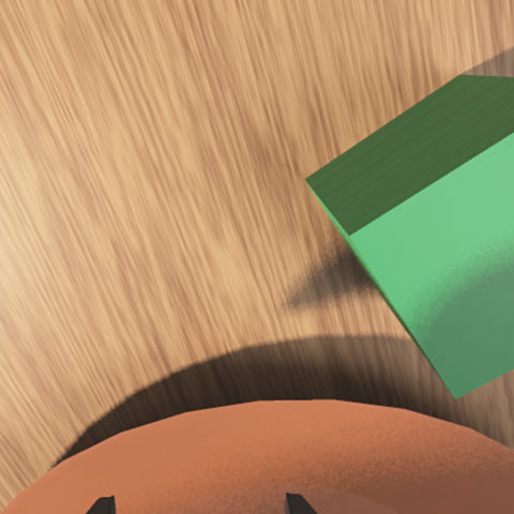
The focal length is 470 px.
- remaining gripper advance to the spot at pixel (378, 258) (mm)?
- 6 millimetres forward.
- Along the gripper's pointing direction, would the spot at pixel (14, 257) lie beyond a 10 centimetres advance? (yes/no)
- No
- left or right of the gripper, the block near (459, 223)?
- My answer: right.
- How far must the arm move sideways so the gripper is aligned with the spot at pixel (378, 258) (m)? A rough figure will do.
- About 0.04 metres to the right, I think.
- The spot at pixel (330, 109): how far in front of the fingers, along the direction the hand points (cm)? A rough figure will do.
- Estimated 6 centimetres.
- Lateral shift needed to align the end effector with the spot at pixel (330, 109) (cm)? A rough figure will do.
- Looks like 4 centimetres to the right.
